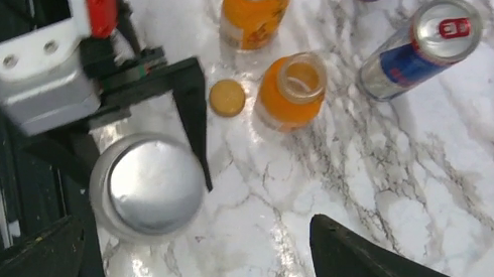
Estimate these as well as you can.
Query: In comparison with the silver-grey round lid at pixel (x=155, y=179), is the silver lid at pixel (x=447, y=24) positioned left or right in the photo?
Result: Right
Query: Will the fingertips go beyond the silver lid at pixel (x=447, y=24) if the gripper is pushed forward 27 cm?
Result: Yes
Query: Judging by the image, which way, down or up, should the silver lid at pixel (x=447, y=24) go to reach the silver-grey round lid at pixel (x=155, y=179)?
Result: Down
